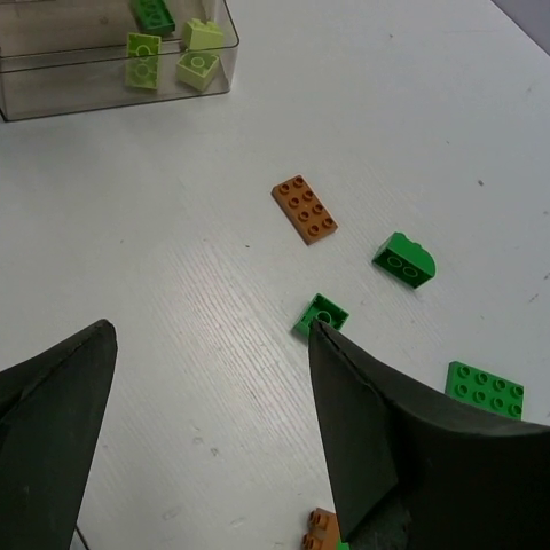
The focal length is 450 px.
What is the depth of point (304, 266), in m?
0.404
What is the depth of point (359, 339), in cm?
38.6
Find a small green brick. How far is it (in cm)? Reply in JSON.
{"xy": [201, 34], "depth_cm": 43.2}
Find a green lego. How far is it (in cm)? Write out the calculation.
Position in the image: (473, 386)
Endpoints: (447, 377), (522, 404)
Apparent size = sqrt((522 - 447)^2 + (404 - 377)^2) = 80 px
Physical size ≈ 6.6 cm
Distance from the camera = focal length * physical size / apparent size = 450 * 6.6 / 80 = 37.1 cm
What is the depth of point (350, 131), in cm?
46.5
